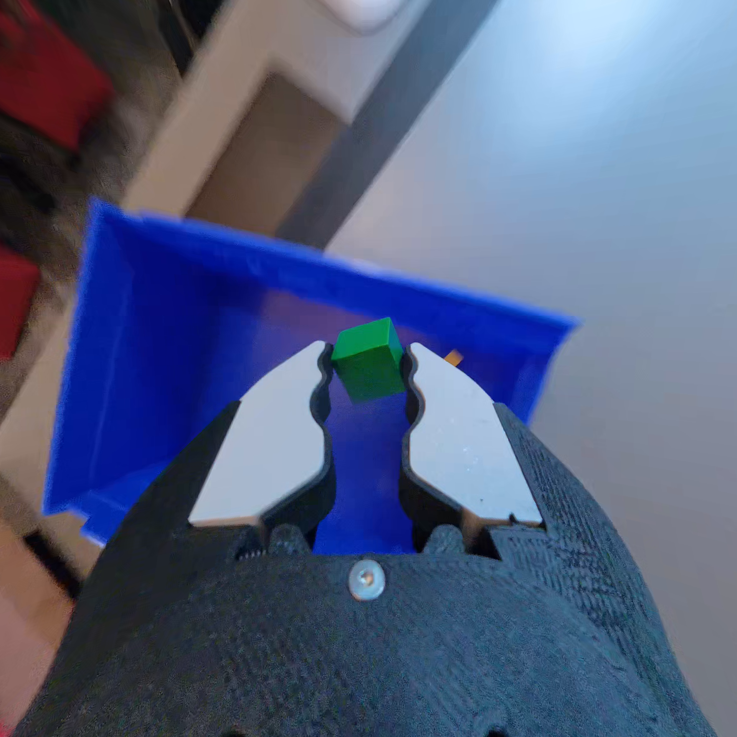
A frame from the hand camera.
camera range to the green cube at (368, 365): 4.9 in
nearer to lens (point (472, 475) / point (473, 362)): point (472, 475)
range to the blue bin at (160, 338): 10.0 in
